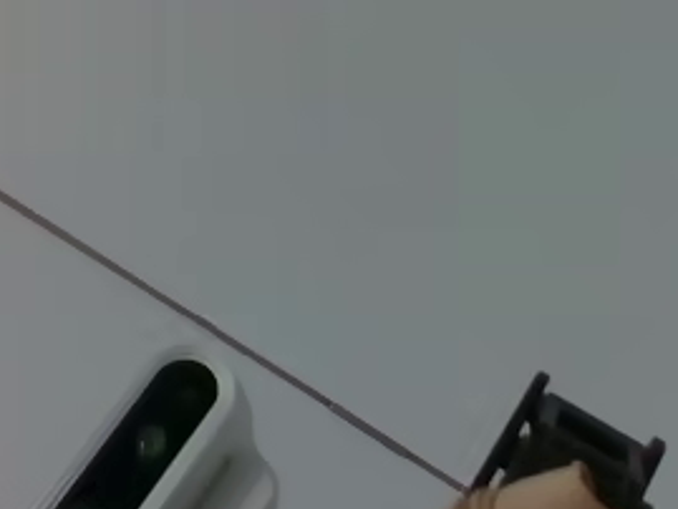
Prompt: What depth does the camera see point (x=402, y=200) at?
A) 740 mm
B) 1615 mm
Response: A)

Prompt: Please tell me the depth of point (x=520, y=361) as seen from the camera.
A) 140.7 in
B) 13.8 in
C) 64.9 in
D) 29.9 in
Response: D)

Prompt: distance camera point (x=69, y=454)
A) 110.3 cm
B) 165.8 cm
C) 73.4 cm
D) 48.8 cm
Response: C)

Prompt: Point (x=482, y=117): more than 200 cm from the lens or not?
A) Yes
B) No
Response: B)

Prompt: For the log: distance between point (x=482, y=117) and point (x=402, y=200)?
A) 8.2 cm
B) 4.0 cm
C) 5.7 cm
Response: C)

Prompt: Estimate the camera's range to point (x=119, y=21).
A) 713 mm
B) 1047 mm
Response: A)

